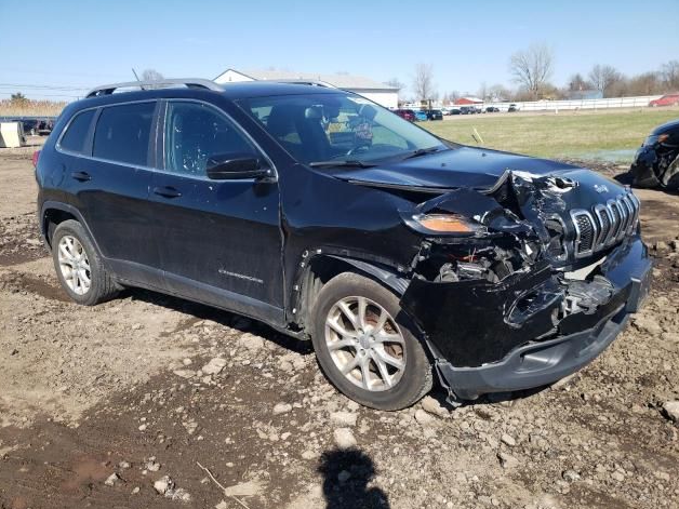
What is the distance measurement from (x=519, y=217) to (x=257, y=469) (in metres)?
1.96

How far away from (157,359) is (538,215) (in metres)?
2.99

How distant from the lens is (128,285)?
17.4 ft

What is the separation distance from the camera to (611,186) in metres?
3.84

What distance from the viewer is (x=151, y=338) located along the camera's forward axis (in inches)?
193

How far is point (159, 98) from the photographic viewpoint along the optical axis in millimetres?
4582

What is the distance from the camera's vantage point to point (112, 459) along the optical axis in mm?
3270

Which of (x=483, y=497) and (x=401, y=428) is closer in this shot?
(x=483, y=497)

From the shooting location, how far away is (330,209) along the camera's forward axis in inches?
137

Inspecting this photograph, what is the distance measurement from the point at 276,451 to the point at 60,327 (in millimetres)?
2940

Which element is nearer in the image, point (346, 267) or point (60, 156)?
point (346, 267)

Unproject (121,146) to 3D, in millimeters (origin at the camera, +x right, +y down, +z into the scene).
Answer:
(-1819, -903, 4894)

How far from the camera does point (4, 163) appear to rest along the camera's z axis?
21053 mm

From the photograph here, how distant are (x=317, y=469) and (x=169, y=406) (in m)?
1.23

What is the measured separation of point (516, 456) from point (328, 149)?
2.25 metres

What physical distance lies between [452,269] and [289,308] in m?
1.23

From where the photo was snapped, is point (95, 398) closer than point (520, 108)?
Yes

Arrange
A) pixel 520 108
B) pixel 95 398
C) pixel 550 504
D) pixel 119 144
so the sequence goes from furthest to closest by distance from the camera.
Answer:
pixel 520 108 > pixel 119 144 > pixel 95 398 > pixel 550 504

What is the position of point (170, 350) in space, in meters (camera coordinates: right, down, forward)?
(-1.34, 0.76, 4.65)

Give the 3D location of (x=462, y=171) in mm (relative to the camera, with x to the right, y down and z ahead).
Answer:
(745, -505, 3561)

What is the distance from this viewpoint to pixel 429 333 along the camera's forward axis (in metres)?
3.08

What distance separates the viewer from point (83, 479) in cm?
311

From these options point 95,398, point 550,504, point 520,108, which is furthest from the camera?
point 520,108
